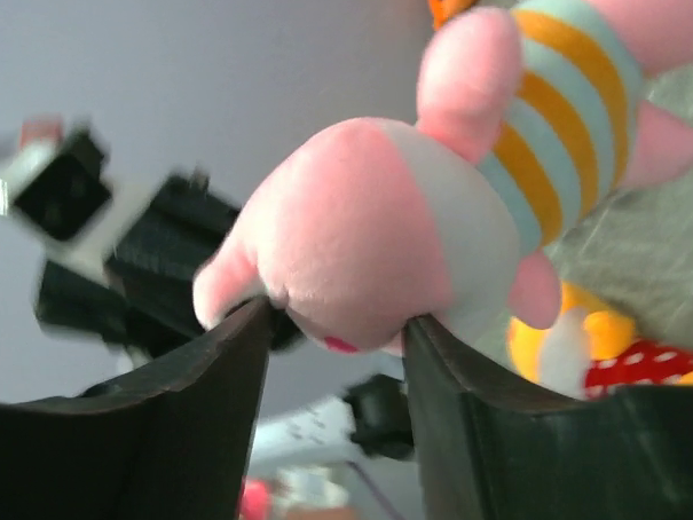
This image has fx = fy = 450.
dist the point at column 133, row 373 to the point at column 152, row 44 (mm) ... 656
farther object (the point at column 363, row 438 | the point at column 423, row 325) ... point at column 363, row 438
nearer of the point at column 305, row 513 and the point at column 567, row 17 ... point at column 567, row 17
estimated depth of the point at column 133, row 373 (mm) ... 85
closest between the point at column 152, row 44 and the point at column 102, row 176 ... point at column 102, row 176
